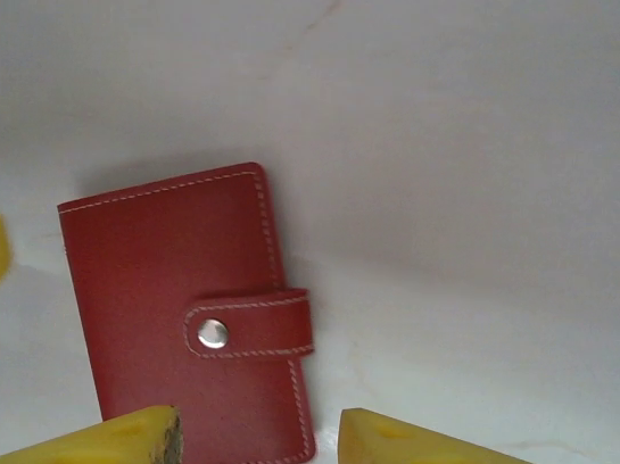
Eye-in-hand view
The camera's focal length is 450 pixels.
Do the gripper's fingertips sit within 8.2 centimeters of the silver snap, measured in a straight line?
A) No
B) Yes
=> B
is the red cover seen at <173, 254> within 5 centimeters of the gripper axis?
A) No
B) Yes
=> B
